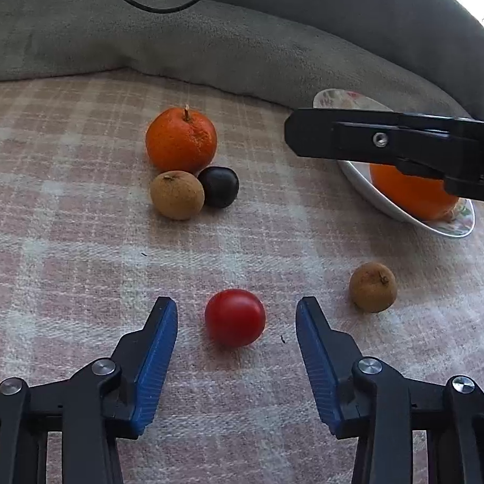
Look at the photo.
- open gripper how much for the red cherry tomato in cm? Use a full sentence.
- The real width of the red cherry tomato is roughly 2.5 centimeters.
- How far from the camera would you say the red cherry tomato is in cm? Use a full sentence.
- The red cherry tomato lies at roughly 12.5 centimeters from the camera.
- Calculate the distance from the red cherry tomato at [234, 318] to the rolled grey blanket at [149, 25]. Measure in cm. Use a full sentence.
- The distance of the red cherry tomato from the rolled grey blanket is about 21.3 centimeters.
